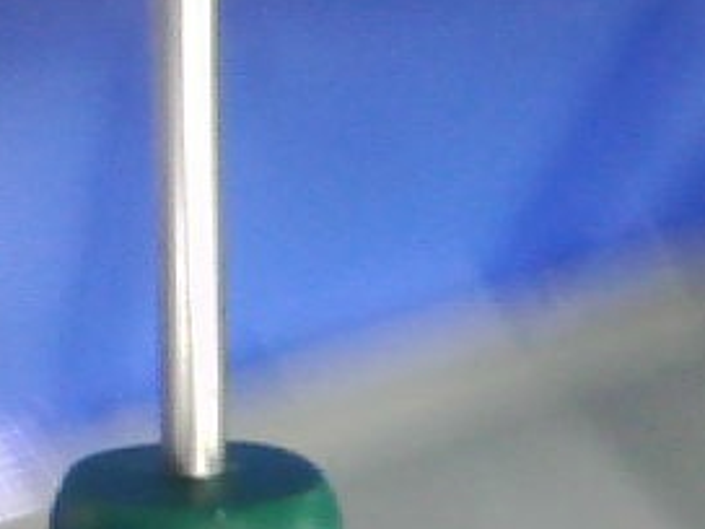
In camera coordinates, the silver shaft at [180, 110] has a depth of 0.114 metres.
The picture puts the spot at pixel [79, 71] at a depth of 0.219 metres.
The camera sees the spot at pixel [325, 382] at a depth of 0.347 metres.
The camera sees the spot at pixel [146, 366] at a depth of 0.313 metres.
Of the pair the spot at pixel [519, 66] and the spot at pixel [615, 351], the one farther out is the spot at pixel [615, 351].
